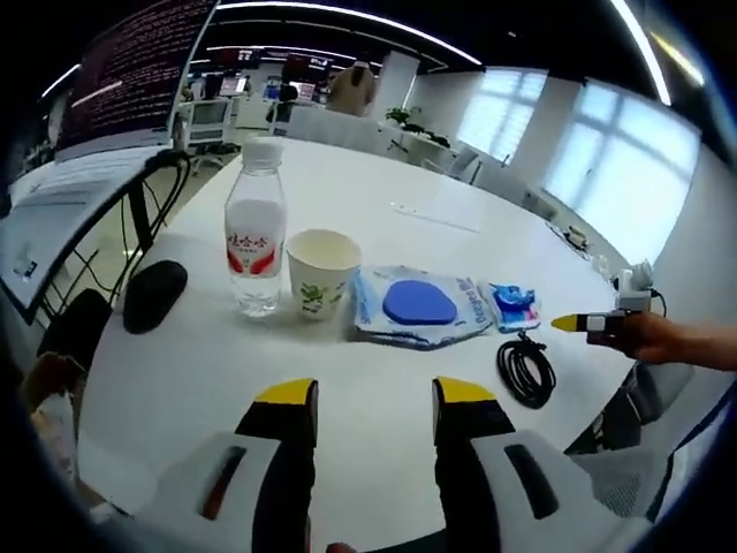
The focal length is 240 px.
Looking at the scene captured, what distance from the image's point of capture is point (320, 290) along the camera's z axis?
0.737 ft

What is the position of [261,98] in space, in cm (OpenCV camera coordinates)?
(-195.2, -303.3, 302.4)

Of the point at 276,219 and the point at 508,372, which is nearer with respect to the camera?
the point at 276,219

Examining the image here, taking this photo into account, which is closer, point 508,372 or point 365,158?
point 508,372

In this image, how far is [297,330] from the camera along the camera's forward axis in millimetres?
243

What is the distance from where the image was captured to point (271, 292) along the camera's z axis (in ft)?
0.731

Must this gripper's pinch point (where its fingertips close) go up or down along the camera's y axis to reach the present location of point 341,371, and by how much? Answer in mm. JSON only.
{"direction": "down", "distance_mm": 43}

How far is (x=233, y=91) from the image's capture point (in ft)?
7.155

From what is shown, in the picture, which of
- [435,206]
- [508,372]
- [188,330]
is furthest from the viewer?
[435,206]

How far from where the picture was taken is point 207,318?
0.211 meters

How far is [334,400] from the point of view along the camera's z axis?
196 millimetres

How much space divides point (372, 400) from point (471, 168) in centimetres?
318.1

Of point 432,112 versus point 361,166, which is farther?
point 432,112

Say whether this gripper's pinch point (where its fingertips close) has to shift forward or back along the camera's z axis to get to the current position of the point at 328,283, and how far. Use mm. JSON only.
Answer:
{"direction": "forward", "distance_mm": 96}

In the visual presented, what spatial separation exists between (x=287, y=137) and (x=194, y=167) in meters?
2.114

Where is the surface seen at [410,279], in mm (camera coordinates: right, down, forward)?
(50, 6, 345)

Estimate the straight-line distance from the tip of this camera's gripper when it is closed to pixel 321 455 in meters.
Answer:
0.107

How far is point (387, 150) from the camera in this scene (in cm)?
324.5

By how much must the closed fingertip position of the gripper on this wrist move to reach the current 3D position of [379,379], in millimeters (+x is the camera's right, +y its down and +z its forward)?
(6, 53, 103)

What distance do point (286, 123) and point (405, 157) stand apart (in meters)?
1.942

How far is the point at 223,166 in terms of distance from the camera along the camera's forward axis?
2.227 meters

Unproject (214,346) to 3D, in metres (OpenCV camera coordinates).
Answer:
(-0.157, 0.069, 0.193)

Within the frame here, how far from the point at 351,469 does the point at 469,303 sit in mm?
274

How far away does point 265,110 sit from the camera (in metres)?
3.213

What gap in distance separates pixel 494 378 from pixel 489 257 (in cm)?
34.2

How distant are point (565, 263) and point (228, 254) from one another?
43.54 inches

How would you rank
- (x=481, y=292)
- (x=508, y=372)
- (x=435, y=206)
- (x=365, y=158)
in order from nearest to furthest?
(x=508, y=372)
(x=481, y=292)
(x=435, y=206)
(x=365, y=158)
